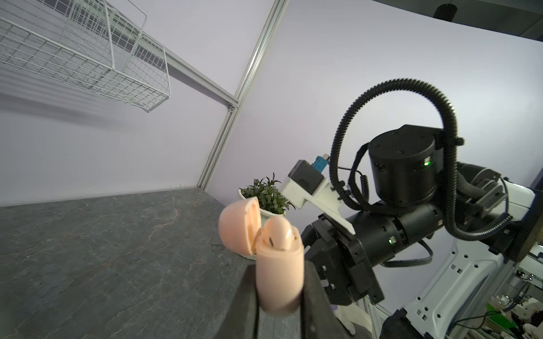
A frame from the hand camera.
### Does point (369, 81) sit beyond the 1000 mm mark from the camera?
no

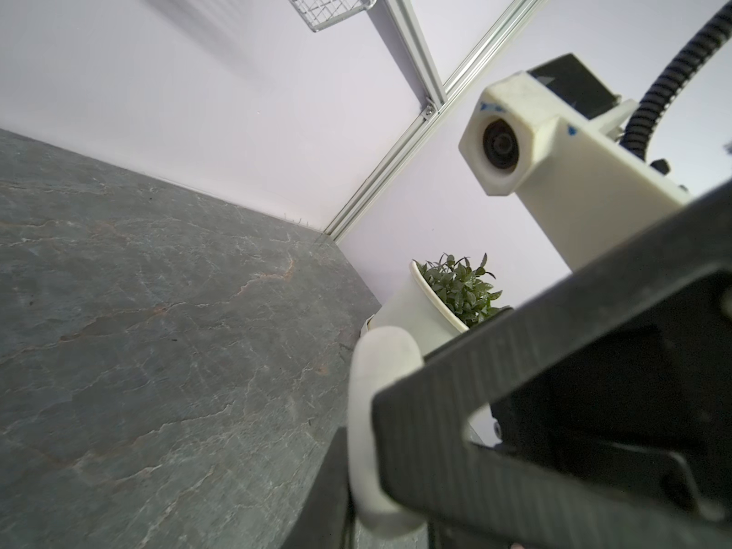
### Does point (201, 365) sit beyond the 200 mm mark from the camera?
yes

